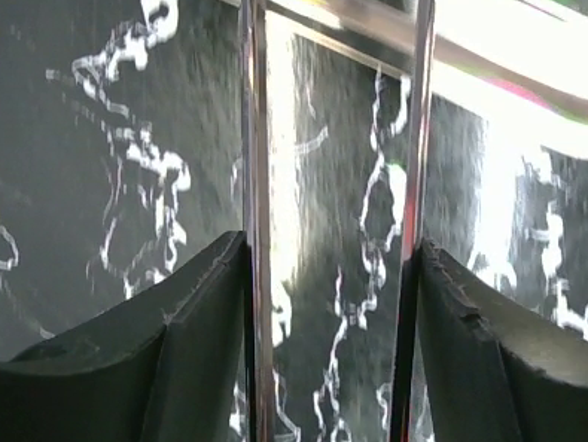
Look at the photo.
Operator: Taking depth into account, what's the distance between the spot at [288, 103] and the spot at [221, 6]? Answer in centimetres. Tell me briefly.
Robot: I'd say 4.7 centimetres.
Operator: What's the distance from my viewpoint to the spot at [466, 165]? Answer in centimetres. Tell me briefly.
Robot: Depth: 23.9 centimetres.
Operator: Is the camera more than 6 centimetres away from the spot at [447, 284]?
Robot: yes
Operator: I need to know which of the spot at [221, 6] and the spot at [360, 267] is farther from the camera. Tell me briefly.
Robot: the spot at [360, 267]
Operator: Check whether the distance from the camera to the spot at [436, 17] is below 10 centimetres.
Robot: no
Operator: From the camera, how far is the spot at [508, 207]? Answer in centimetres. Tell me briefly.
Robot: The spot at [508, 207] sits about 24.4 centimetres away.
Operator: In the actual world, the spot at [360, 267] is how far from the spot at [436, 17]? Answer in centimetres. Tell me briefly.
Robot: My estimate is 11.7 centimetres.
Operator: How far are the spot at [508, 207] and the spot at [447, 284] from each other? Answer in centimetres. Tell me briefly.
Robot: Around 14.9 centimetres, point to point.
